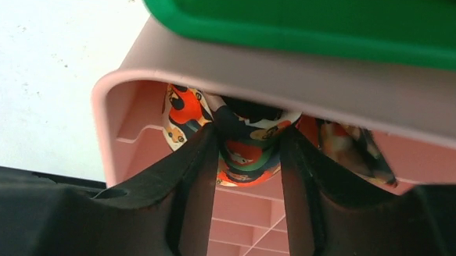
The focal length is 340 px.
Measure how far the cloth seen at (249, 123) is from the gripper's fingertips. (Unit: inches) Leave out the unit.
0.8
